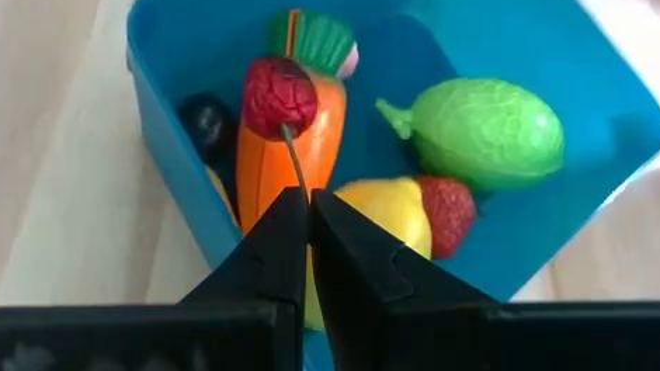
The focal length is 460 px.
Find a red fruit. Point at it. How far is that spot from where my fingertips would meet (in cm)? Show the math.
Where the fingertips would meet: at (317, 206), depth ≈ 10.9 cm
Red fruit: at (450, 207), depth ≈ 17.3 cm
Forward = object depth − fingertip depth = 17.3 − 10.9 = 6.4 cm
Right of the fingertips ≈ 5.6 cm
Down from the fingertips ≈ 1.1 cm
Distance = √(forward² + right² + down²) = √(6.4² + 5.6² + 1.1²) = 8.6 cm
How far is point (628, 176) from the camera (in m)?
0.163
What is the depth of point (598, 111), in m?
0.198
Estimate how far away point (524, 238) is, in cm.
15.8
